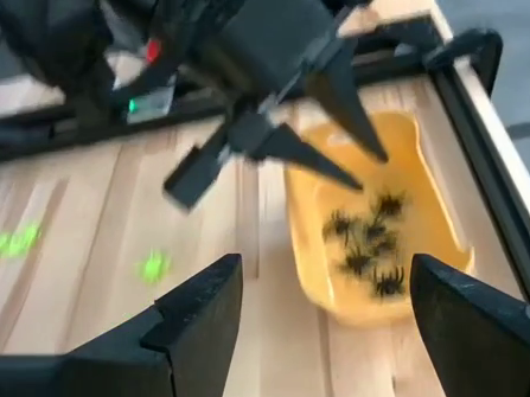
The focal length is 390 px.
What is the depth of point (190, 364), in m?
0.067
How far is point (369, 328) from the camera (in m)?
0.268
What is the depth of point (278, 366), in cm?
26.6
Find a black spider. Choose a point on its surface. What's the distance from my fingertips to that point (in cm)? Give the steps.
Where the fingertips would meet: pixel (336, 276), depth ≈ 10.9 cm
Black spider: pixel (389, 203), depth ≈ 31.5 cm
Forward = object depth - fingertip depth = 31.5 - 10.9 = 20.6 cm
Right of the fingertips ≈ 6.3 cm
Down from the fingertips ≈ -2.4 cm
Straight-line distance = sqrt(forward^2 + right^2 + down^2) = sqrt(20.6^2 + 6.3^2 + (-2.4)^2) = 21.7 cm
